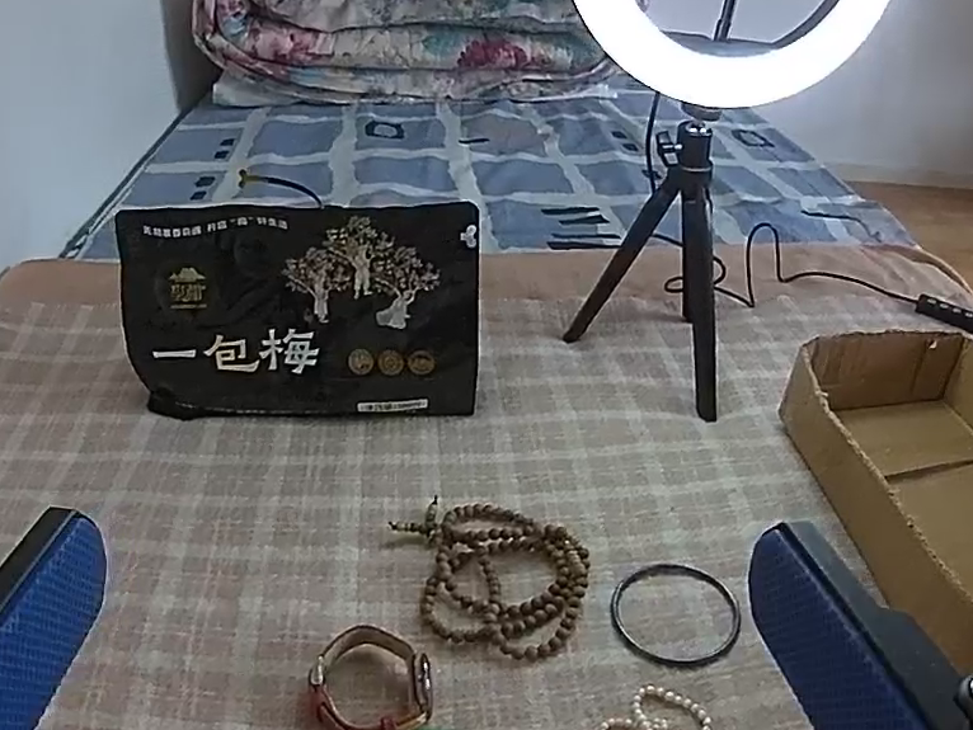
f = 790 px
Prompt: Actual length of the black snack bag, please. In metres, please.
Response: approximately 0.234 m

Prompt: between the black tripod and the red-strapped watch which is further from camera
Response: the black tripod

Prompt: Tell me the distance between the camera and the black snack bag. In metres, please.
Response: approximately 0.501 m

